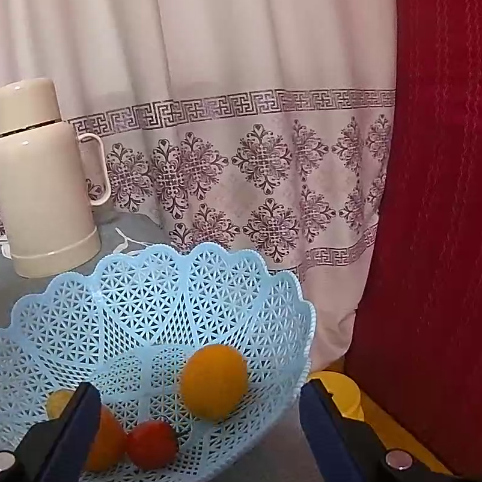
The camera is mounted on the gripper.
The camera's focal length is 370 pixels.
Question: How far from the camera would you say the orange at column 215, row 372 is in meters?
Answer: approx. 0.196 metres

Question: How far from the camera would you say the light blue lattice basket at column 121, row 329 is in meters?
Answer: approx. 0.287 metres

Question: How far from the camera would you say the yellow stool at column 342, row 389 is in meters?
Answer: approx. 0.978 metres

Question: How far from the camera would you say the red fruit at column 151, row 443 is in meters?
Answer: approx. 0.172 metres

Question: To pick up the orange at column 215, row 372, how wide is it across in meters?
Answer: approx. 0.037 metres

